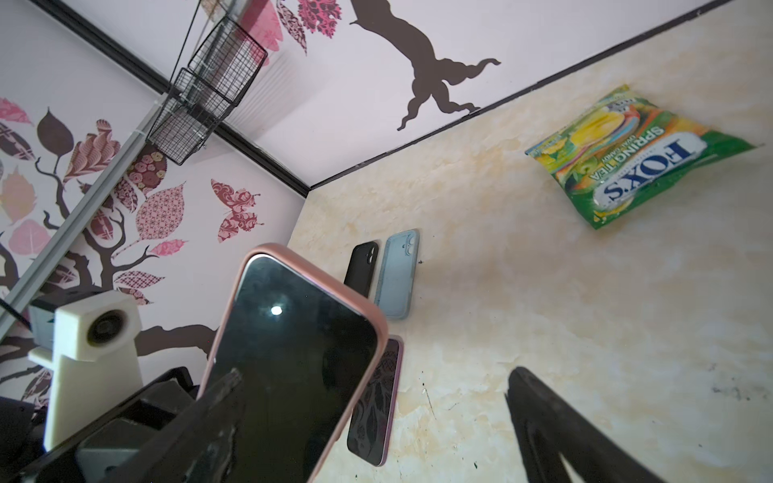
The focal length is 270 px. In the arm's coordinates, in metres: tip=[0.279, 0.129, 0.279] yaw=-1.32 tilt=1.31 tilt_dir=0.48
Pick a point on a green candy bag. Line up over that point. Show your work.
Green candy bag: at (639, 159)
Going straight down, the gripper lands at: (565, 454)
Gap right in the picture ≈ 0.180 m
Gap up in the picture ≈ 0.214 m
Picture right, in the arm's axes = (cos(yaw), sin(yaw)) = (cos(-1.32), sin(-1.32)) = (0.248, -0.969)
Picture up, in the arm's axes = (-sin(yaw), cos(yaw)) = (0.969, 0.248)
Move = gap right · picture right + gap up · picture up = 0.180 · (0.248, -0.969) + 0.214 · (0.969, 0.248) = (0.252, -0.121) m
New position = tip + move = (0.279, 0.129) + (0.252, -0.121) = (0.531, 0.008) m
Length of the move = √(0.252² + (-0.121)²) = 0.280 m
Lined up already (within 0.02 m)? 0.280 ≥ 0.02, so no
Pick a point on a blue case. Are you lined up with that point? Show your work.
Blue case: at (397, 272)
Going straight down, the gripper lands at: (565, 454)
Gap right in the picture ≈ -0.159 m
Gap up in the picture ≈ 0.253 m
Picture right, in the arm's axes = (cos(yaw), sin(yaw)) = (cos(-1.32), sin(-1.32)) = (0.248, -0.969)
Picture up, in the arm's axes = (-sin(yaw), cos(yaw)) = (0.969, 0.248)
Move = gap right · picture right + gap up · picture up = -0.159 · (0.248, -0.969) + 0.253 · (0.969, 0.248) = (0.206, 0.217) m
New position = tip + move = (0.279, 0.129) + (0.206, 0.217) = (0.485, 0.346) m
Length of the move = √(0.206² + 0.217²) = 0.299 m
Lined up (within 0.02 m)? 0.299 ≥ 0.02, so no
